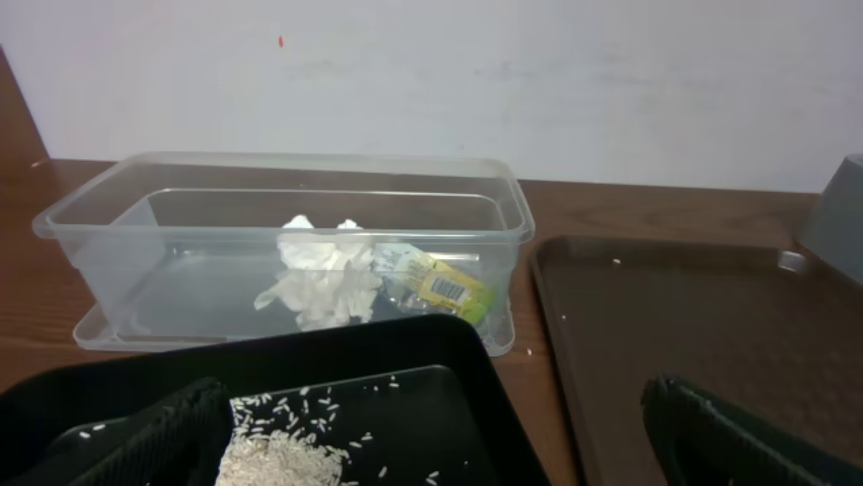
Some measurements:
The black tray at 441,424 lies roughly 195 mm from the fingertips.
